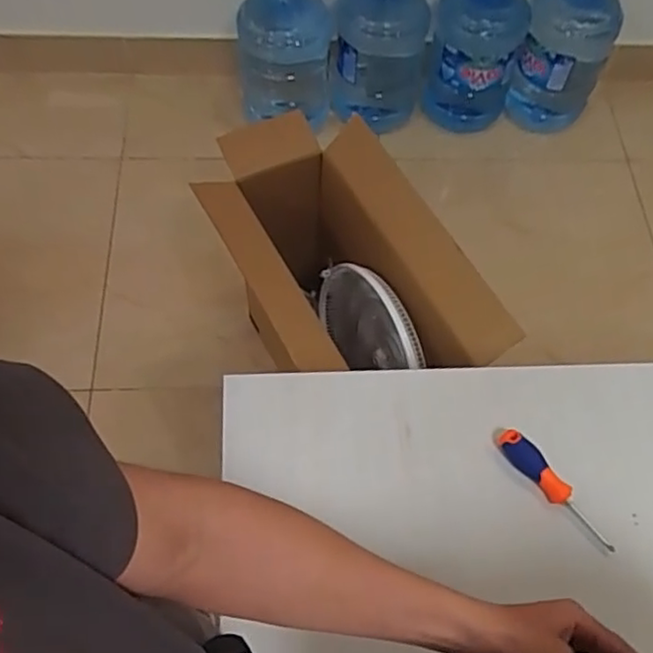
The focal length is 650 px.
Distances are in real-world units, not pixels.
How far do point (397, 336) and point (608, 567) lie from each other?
0.707 meters

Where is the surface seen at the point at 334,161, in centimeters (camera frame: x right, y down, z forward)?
(1.6, -31.7, 136.3)

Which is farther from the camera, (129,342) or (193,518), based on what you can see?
(129,342)

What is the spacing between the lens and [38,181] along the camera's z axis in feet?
6.290

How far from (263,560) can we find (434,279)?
881mm

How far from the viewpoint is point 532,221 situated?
80.10 inches

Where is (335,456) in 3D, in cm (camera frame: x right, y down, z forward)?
(1.1, 16.2, 78.0)

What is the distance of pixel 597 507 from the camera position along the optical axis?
2.518 feet

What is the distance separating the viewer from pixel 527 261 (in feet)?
6.688

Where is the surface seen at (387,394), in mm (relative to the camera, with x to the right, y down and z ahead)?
(77, 91, 819)

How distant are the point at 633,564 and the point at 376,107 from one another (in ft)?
5.395

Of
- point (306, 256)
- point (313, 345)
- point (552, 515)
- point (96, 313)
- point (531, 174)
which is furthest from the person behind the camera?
point (531, 174)

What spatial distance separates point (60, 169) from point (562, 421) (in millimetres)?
1623

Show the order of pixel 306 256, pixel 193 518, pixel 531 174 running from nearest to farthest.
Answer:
pixel 193 518, pixel 306 256, pixel 531 174

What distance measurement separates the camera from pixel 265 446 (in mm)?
782

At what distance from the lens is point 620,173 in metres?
1.956

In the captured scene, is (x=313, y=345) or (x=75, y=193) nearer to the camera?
(x=313, y=345)

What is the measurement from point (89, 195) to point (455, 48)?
111.6 centimetres

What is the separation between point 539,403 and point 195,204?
4.370 feet

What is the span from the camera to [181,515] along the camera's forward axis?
397mm

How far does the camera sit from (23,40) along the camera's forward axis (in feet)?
6.709

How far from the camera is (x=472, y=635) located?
18.08 inches

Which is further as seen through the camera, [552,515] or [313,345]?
[313,345]
